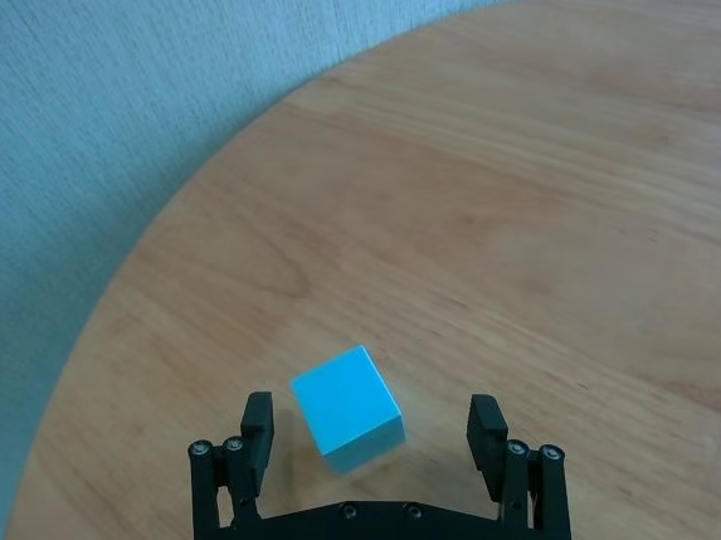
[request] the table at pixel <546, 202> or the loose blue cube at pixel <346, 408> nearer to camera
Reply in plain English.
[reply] Should be the loose blue cube.
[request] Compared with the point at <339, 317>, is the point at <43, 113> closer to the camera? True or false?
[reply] False.
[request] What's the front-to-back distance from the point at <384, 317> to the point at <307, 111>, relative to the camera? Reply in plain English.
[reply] About 3.6 inches further away.
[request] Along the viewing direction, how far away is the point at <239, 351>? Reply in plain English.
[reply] Roughly 8.6 inches.
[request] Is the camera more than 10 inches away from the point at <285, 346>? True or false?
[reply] False.
